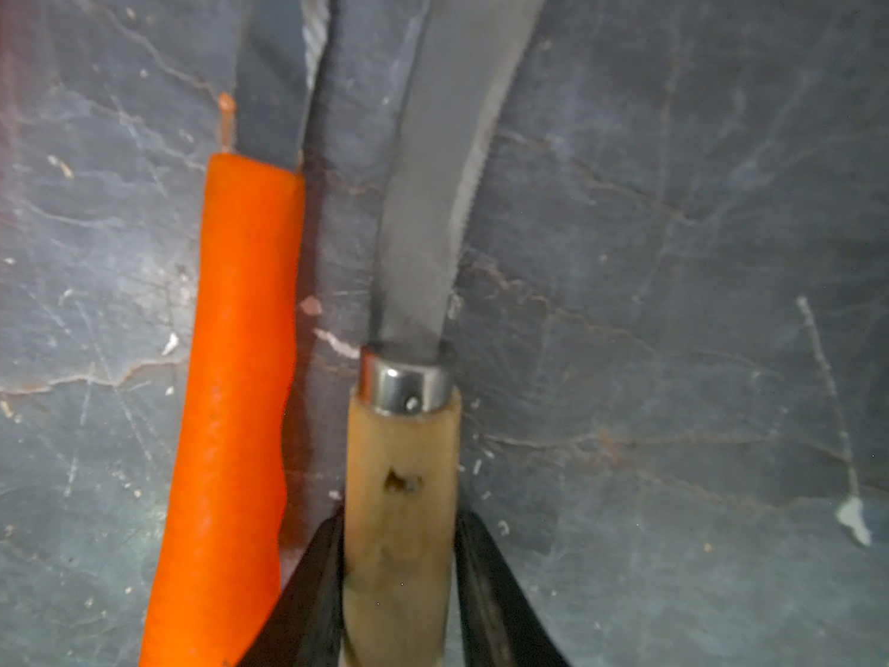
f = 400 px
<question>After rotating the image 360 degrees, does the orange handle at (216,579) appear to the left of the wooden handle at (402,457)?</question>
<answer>Yes.</answer>
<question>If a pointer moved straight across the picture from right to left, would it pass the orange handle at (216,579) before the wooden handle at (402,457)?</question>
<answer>No.</answer>
